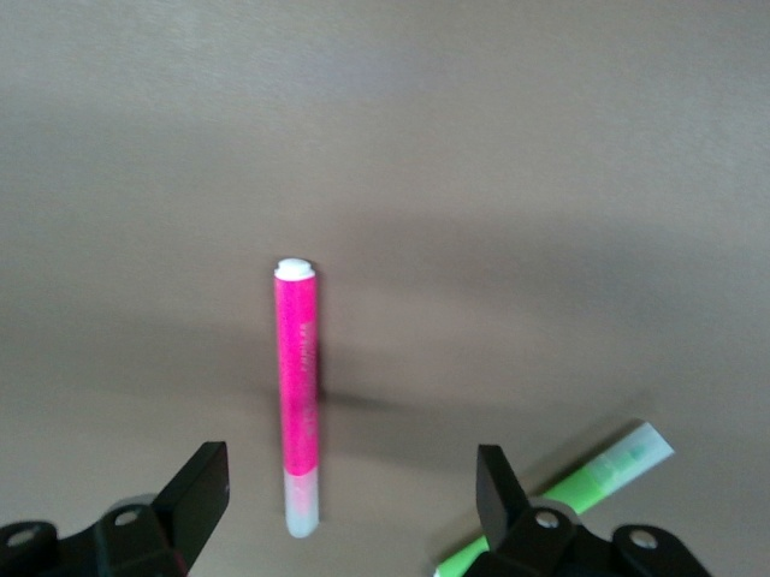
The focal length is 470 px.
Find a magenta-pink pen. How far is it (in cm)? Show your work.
Location: (295, 275)
Edges: (281, 398), (317, 397)
Apparent span = √((317 − 281)² + (398 − 397)²) = 36 px
Physical span ≈ 1.5 cm
Distance = focal length × physical span ÷ apparent span = 470 × 1.5 ÷ 36 = 19.6 cm
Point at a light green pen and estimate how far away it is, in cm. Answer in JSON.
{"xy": [643, 447], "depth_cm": 20.6}
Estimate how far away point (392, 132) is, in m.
0.174
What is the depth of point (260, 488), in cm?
22.6
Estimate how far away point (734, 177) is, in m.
0.176
